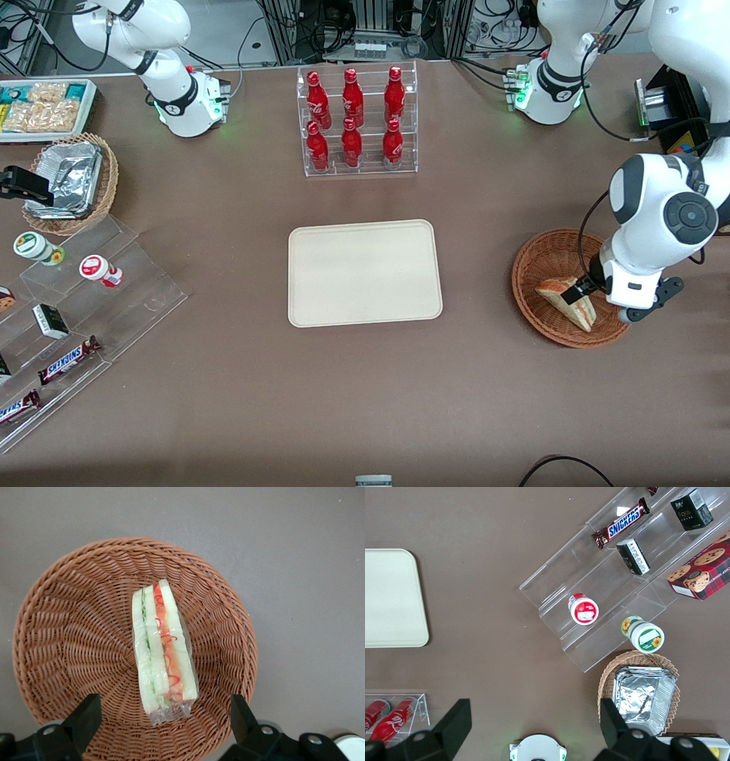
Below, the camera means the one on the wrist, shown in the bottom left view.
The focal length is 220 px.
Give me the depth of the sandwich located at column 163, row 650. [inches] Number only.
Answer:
8.1
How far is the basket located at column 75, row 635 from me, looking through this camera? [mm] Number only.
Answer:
300
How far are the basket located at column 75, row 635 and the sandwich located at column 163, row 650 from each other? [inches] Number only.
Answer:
6.3
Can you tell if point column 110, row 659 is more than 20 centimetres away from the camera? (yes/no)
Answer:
Yes.
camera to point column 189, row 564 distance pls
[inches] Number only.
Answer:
9.4
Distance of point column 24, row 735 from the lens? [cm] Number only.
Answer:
33.9
